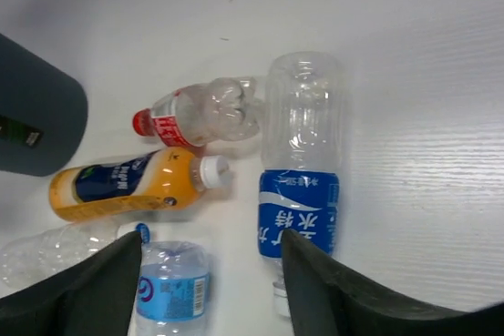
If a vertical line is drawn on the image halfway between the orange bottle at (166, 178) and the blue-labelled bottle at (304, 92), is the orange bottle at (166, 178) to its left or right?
left

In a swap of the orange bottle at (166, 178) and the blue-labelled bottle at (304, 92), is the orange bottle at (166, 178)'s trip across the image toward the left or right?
right

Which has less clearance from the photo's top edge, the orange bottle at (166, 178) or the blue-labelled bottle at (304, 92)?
the blue-labelled bottle

